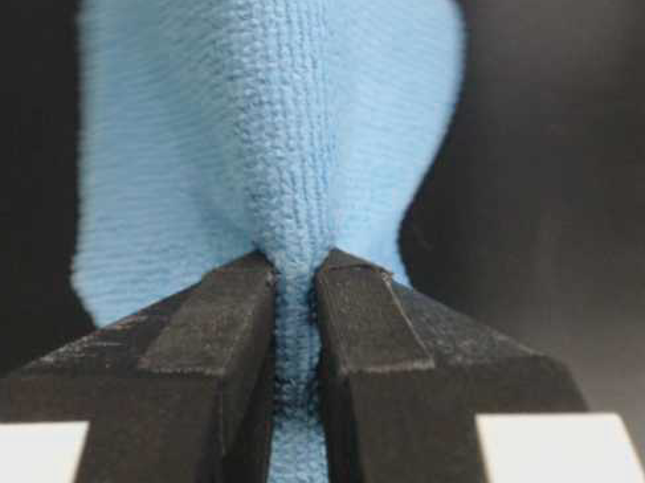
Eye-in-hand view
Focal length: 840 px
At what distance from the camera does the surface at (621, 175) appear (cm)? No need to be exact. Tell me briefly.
The camera sees the surface at (621, 175) at a depth of 25 centimetres.
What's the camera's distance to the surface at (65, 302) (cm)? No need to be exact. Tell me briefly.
The surface at (65, 302) is at a depth of 24 centimetres.
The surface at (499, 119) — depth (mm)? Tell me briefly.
The surface at (499, 119) has a depth from the camera of 240 millimetres.
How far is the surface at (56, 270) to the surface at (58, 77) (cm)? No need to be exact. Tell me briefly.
The distance from the surface at (56, 270) to the surface at (58, 77) is 6 centimetres.
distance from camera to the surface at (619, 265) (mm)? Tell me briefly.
In this image, the depth of the surface at (619, 265) is roughly 249 millimetres.
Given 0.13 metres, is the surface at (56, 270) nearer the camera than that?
No
